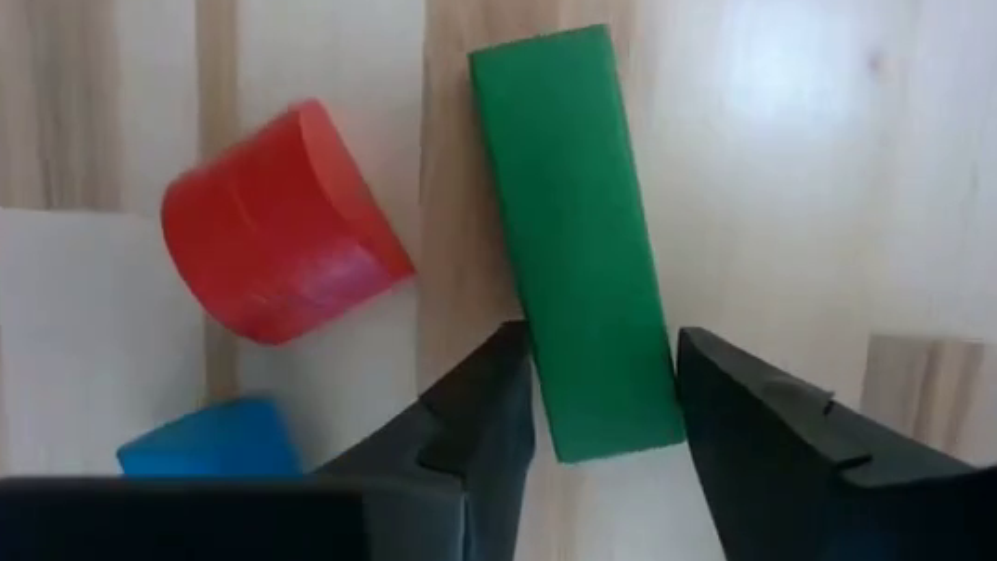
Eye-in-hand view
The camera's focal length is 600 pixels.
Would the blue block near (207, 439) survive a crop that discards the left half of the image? no
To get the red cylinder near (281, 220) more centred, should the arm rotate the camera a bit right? no
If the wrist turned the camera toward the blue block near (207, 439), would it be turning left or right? left
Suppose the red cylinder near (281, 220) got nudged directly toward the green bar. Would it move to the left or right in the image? right
